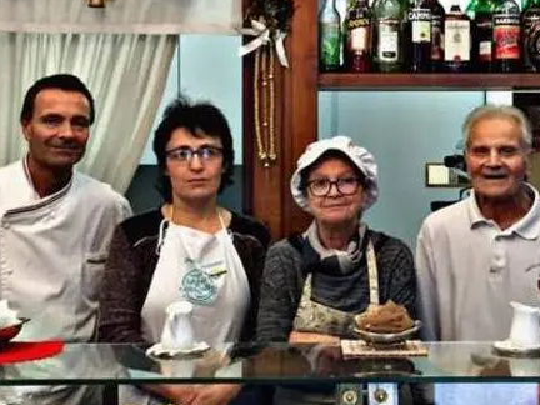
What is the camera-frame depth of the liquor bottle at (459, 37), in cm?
311.9
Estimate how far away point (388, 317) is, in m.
1.817
